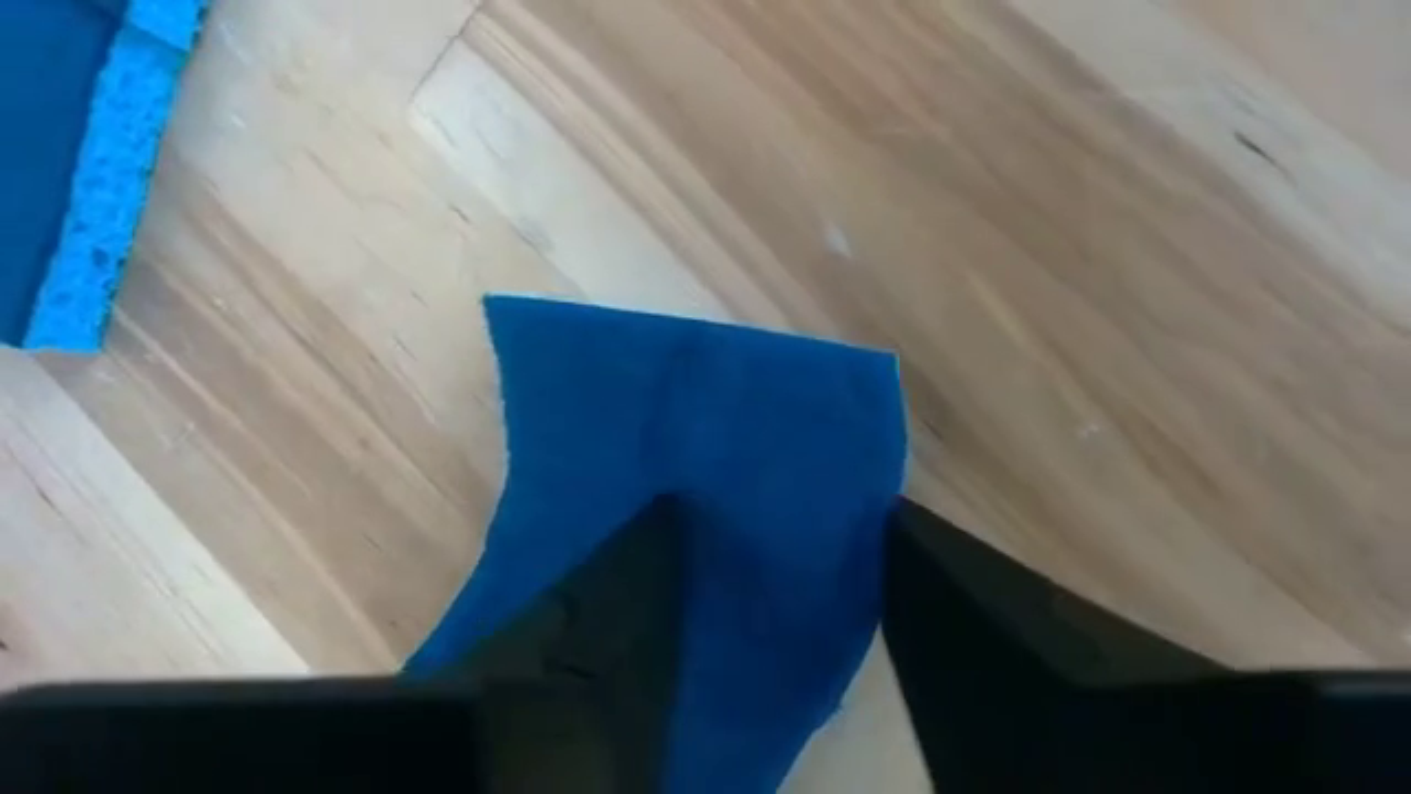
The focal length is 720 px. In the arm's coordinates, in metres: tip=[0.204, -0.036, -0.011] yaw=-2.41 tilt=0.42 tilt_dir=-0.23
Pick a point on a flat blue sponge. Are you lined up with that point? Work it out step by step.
Flat blue sponge: at (706, 530)
Going straight down, the gripper lands at: (788, 519)
Error right in the image: about -0.010 m
Error up in the image: about -0.001 m
Image right, in the arm's axes = (cos(yaw), sin(yaw)) = (cos(-2.41), sin(-2.41)) = (-0.744, -0.668)
Image up, in the arm's axes = (-sin(yaw), cos(yaw)) = (0.668, -0.744)
Move = error right * image right + error up * image up = -0.010 * (-0.744, -0.668) + (-0.001) * (0.668, -0.744) = (0.007, 0.007) m
New position = tip + move = (0.204, -0.036) + (0.007, 0.007) = (0.211, -0.029) m
Length of the move = sqrt(0.007^2 + 0.007^2) = 0.010 m
Lined up (within 0.02 m)? 0.010 < 0.02, so yes
